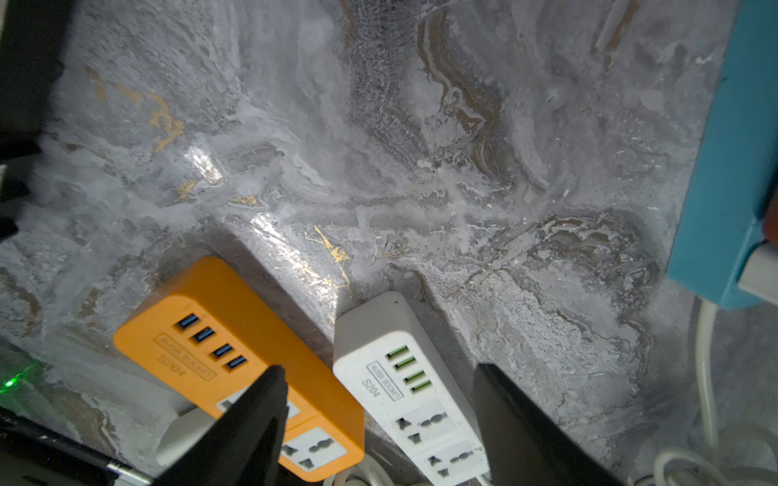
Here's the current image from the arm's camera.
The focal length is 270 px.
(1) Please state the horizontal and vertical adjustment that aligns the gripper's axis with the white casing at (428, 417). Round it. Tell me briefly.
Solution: Move 1 in to the right and 4 in down.
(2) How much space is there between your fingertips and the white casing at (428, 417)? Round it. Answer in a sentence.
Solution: The white casing at (428, 417) is located 4 in from the end effector's fingertips.
